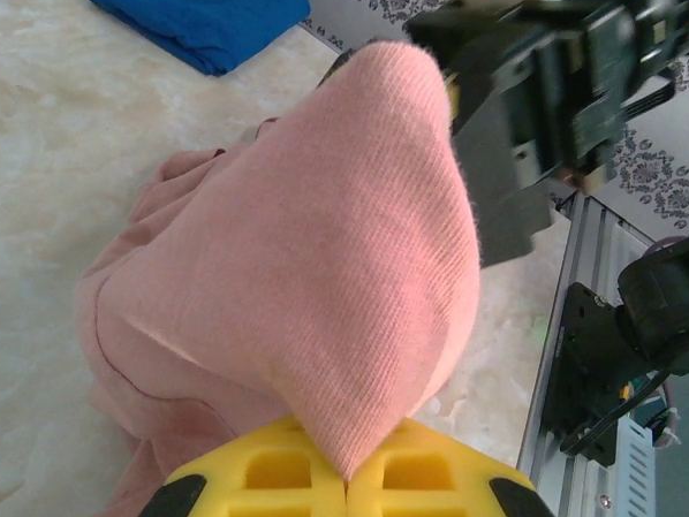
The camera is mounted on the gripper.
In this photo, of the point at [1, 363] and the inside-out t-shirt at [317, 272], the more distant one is the point at [1, 363].
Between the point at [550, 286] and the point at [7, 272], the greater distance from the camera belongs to the point at [550, 286].
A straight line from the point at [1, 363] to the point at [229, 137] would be eleven inches long.
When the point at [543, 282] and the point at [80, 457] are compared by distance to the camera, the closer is the point at [80, 457].
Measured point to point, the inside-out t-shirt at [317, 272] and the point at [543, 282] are nineteen inches apart.
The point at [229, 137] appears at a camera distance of seventeen inches.
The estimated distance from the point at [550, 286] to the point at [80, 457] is eighteen inches.
